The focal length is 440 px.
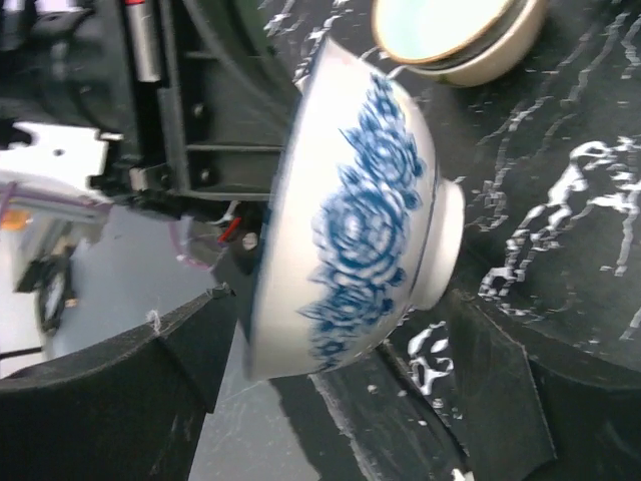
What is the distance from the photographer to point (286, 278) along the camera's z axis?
108 mm

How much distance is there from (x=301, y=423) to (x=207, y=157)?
28.4 centimetres

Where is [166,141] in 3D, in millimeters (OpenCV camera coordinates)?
(-72, -47, 214)

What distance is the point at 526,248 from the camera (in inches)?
11.47

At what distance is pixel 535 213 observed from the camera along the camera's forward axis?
0.29 meters

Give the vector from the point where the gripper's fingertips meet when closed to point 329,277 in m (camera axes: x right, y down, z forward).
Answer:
(-0.004, -0.010, -0.040)

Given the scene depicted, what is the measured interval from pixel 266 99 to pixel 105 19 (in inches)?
2.70

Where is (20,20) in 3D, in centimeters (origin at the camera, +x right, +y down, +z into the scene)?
(-13.0, -9.6, 20.2)

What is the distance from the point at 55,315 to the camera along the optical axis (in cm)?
82.7

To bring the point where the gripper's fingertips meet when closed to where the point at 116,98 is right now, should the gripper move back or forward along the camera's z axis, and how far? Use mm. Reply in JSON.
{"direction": "forward", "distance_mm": 45}

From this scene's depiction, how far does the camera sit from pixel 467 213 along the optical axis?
327 millimetres

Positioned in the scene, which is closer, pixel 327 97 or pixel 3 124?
pixel 327 97

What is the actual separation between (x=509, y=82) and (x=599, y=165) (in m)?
0.10

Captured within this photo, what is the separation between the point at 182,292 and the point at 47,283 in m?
0.49

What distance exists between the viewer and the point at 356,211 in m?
0.11

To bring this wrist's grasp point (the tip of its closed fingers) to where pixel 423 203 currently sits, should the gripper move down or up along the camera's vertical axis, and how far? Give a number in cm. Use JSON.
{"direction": "up", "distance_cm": 2.9}

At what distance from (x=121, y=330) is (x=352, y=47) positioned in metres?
0.52

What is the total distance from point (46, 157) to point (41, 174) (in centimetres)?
2.0

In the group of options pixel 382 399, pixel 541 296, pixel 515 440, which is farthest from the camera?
pixel 382 399

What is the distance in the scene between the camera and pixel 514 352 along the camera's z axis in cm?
8.4

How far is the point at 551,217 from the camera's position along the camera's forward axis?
284 millimetres

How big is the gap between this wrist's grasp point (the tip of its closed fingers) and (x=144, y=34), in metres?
0.13

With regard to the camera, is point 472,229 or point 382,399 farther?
point 382,399

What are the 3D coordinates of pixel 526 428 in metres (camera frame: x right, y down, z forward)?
(0.038, 0.035, 0.077)

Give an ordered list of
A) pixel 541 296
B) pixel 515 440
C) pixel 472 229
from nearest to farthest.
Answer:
pixel 515 440 < pixel 541 296 < pixel 472 229

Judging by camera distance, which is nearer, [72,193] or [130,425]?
[130,425]

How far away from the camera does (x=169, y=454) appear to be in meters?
0.10
